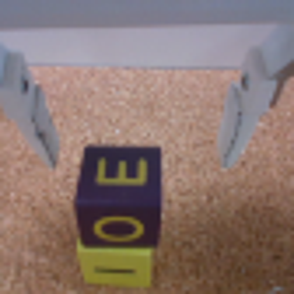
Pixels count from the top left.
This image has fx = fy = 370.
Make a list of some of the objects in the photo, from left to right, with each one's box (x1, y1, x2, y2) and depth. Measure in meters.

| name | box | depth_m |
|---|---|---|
| yellow letter block | [77, 242, 154, 287] | 0.178 |
| dark purple letter block | [77, 147, 161, 248] | 0.153 |

